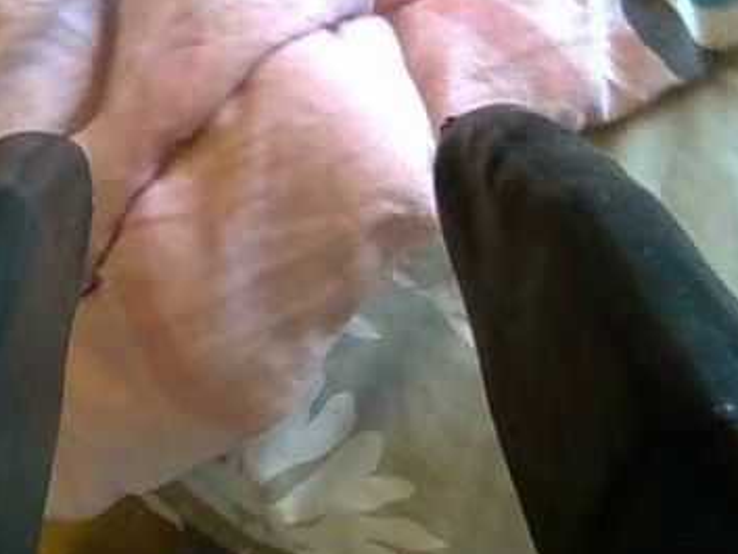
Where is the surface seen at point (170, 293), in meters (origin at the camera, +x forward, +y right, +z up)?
(0.134, -0.033, -0.003)

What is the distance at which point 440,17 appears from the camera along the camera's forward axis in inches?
6.96

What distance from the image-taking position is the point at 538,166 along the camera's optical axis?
81mm

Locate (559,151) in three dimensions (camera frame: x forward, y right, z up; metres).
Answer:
(0.082, 0.018, 0.012)

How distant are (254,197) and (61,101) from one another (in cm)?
4.1

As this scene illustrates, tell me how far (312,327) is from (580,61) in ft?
0.282

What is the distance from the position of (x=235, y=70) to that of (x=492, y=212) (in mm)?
69

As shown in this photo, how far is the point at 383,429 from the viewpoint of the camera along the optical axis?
19.4 cm

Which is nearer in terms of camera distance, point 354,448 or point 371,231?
point 371,231

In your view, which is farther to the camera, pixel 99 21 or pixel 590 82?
pixel 590 82

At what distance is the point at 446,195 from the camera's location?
4.01 inches

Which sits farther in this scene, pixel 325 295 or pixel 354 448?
pixel 354 448

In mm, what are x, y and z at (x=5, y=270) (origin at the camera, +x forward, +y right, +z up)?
(62, -28, 0)

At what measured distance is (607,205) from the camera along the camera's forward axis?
2.86 inches

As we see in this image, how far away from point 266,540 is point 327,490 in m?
0.025

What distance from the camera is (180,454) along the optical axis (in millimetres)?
155

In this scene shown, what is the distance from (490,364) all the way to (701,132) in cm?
12.6

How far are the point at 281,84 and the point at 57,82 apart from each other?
4.1cm

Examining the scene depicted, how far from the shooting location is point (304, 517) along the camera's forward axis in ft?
0.670

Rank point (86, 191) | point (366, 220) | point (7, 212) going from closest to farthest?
point (7, 212), point (86, 191), point (366, 220)

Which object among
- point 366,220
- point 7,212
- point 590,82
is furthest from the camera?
point 590,82

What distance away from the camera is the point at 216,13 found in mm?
142

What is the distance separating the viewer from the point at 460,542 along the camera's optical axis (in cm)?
19.6
